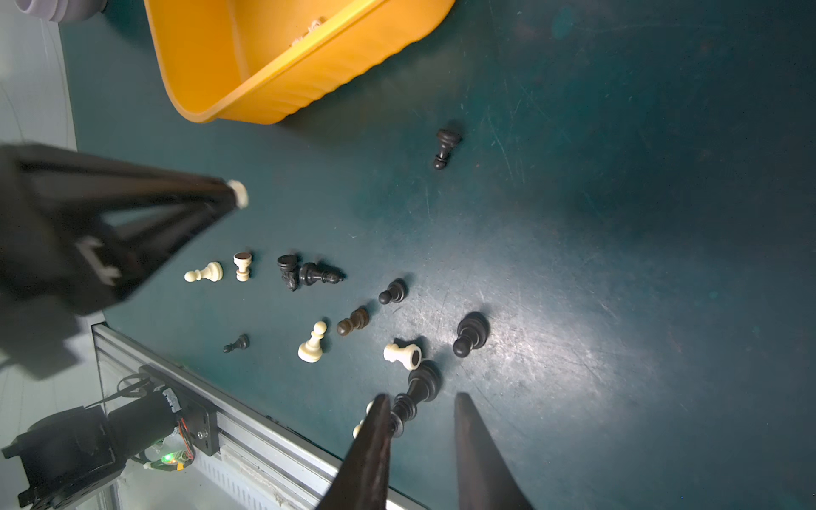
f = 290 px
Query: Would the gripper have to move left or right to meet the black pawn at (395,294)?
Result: Left
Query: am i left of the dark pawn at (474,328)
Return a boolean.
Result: True
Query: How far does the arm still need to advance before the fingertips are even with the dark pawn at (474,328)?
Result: About 9.0 cm
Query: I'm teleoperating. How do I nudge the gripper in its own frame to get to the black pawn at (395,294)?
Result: Left: 1.5 cm; down: 4.0 cm; forward: 12.2 cm
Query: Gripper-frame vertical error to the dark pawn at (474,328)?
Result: Down: 4.4 cm
